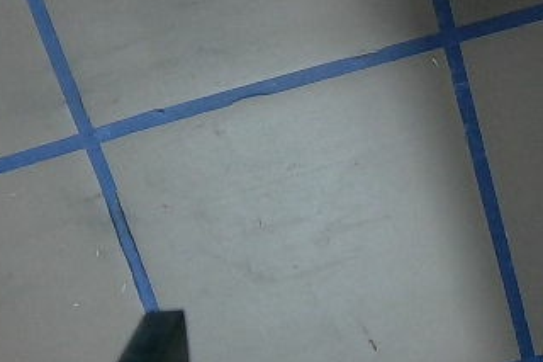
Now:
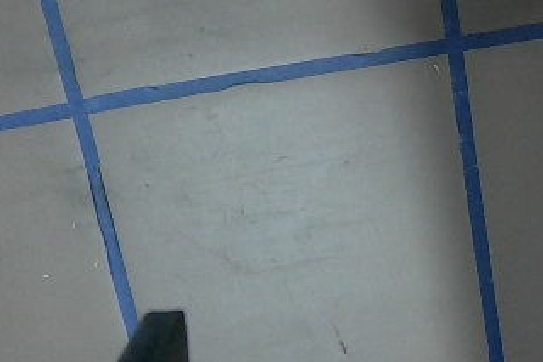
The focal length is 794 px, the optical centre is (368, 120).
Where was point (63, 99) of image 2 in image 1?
[74, 131]
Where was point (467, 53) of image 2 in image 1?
[463, 44]
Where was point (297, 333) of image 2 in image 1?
[326, 336]
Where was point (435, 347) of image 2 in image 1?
[463, 336]
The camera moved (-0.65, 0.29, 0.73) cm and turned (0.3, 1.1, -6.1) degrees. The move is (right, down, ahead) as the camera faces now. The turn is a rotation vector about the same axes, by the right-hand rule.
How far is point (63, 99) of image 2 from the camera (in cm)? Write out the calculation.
Match in image 1: (74, 131)
Lens distortion: small
With the camera's turn undone = (74, 131) rotated by (-0.3, -1.1, 6.1) degrees = (57, 103)
Shift in x = 57 - 63 = -6 px, too small to triangulate
Estimated depth ≈ 49.7 cm
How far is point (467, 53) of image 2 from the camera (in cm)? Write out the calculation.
Match in image 1: (463, 44)
Lens distortion: small
With the camera's turn undone = (463, 44) rotated by (-0.3, -1.1, 6.1) degrees = (455, 58)
Shift in x = 455 - 467 = -12 px
Pixels from centre = 455 - 368 = 87 px
Depth = (focal length × move right - pixels from centre × move ahead) / shift = (794 × (-0.65) - 87 × 0.73) / (-12) = (-516.1 - 63.51) / (-12) = -579.61 / (-12) = 48.3 cm
